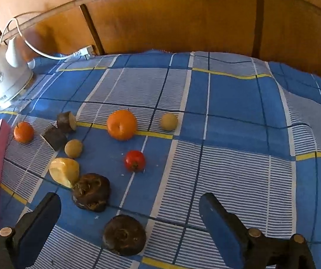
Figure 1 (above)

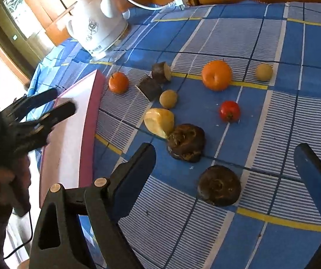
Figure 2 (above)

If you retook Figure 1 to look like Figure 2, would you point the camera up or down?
Down
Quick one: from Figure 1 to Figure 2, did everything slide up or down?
Up
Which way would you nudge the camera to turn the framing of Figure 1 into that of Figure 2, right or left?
Left
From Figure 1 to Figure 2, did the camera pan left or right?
Left
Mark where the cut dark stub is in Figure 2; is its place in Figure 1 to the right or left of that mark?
Left
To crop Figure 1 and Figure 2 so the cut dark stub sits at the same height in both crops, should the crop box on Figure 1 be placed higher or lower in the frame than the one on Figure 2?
Lower
